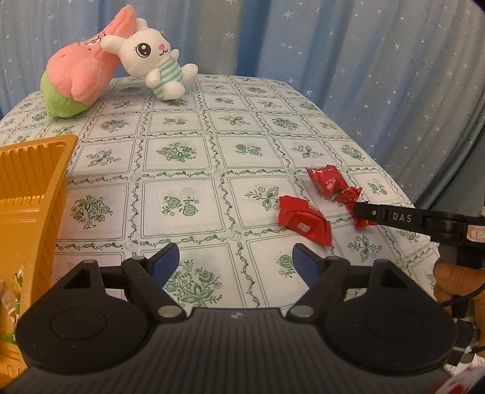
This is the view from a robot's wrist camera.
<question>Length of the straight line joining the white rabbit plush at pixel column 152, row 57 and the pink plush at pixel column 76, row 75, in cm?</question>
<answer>13.8</answer>
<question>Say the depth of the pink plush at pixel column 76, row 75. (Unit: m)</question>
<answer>0.252</answer>
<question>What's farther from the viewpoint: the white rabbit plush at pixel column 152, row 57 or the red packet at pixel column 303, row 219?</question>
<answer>white rabbit plush</answer>
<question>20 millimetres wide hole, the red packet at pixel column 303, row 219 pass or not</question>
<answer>No</answer>
